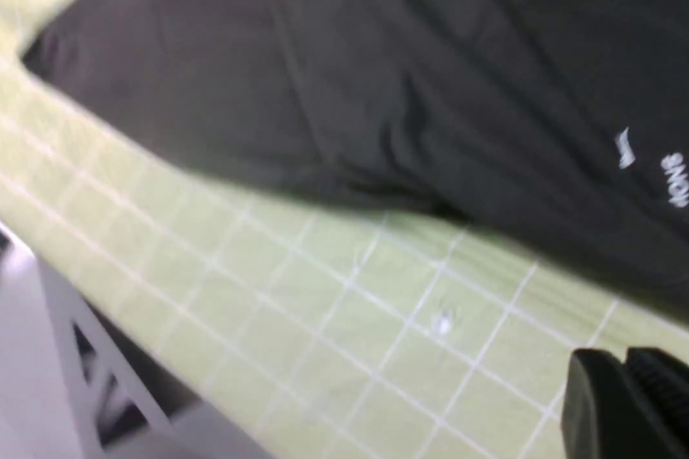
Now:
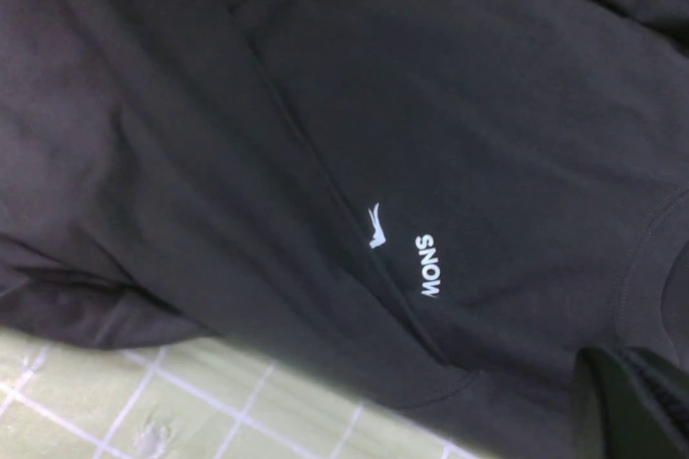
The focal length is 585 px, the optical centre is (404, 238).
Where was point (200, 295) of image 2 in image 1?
[476, 208]
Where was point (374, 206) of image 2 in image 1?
[622, 133]
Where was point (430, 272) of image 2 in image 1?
[678, 188]
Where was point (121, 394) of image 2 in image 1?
[420, 285]
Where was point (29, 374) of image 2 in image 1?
[356, 269]
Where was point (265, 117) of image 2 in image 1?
[524, 63]
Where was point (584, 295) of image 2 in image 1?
out of view
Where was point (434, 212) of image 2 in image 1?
[681, 135]
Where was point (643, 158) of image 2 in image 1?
out of view
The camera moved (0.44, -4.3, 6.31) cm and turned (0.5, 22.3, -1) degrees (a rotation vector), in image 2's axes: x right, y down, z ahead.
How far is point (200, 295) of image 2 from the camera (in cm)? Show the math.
Match in image 1: (476, 208)
Lens distortion: small
Without the rotation = (476, 208) rotated by (-0.5, -22.3, 1) degrees = (245, 212)
Parallax in y = 212 - 295 = -83 px
Pixels from centre = 212 - 238 = -26 px
Depth = (focal length * move down - pixels from centre * move ahead) / parallax = (585 * (-4.3) - (-26) * 6.31) / (-83) = (-2515.5 - (-164.06)) / (-83) = -2351.44 / (-83) = 28.3 cm
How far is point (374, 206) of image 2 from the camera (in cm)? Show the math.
Match in image 1: (622, 133)
Lens distortion: small
Without the rotation = (622, 133) rotated by (-0.5, -22.3, 1) degrees = (386, 146)
Parallax in y = 146 - 206 = -60 px
Pixels from centre = 146 - 238 = -92 px
Depth = (focal length * move down - pixels from centre * move ahead) / parallax = (585 * (-4.3) - (-92) * 6.31) / (-60) = (-2515.5 - (-580.52)) / (-60) = -1934.98 / (-60) = 32.2 cm
